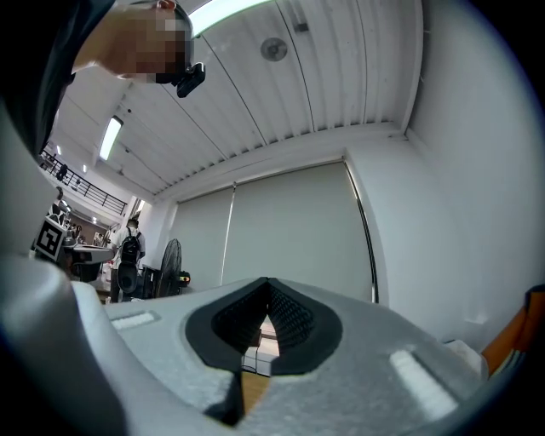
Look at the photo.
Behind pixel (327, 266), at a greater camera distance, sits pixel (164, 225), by one hundred sixteen centimetres.
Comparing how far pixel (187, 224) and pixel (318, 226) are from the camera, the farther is pixel (187, 224).
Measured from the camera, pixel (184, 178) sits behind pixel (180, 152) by sixty-two centimetres.
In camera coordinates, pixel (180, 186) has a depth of two hundred thirty-seven centimetres.
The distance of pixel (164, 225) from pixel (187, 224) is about seventy-four centimetres.
